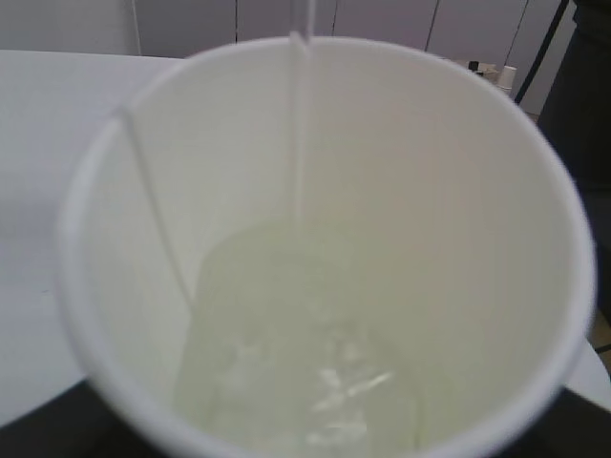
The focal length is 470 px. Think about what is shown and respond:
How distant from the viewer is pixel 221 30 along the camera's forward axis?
1742 mm

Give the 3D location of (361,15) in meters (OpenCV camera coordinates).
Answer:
(0.215, -0.762, 1.819)

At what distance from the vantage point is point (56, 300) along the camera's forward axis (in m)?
0.24

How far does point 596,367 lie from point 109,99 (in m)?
0.41

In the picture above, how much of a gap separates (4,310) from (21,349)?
0.03 meters

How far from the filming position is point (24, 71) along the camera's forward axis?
1.481 feet

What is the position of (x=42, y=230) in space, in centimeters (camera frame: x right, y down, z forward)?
(-15.6, 1.0, 28.1)

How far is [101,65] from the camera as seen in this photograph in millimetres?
479

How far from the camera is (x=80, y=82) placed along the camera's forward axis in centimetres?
44.4

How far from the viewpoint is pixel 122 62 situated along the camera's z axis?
488 mm

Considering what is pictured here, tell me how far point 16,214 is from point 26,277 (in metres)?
0.06

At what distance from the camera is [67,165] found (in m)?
0.34

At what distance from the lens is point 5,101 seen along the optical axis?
0.40m

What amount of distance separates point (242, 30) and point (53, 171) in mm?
1570

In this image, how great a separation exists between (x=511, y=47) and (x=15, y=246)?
2.28 meters

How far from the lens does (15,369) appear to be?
0.681 feet

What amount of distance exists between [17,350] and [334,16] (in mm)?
1794

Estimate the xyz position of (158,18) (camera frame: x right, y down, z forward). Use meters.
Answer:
(-0.525, -0.693, 1.683)
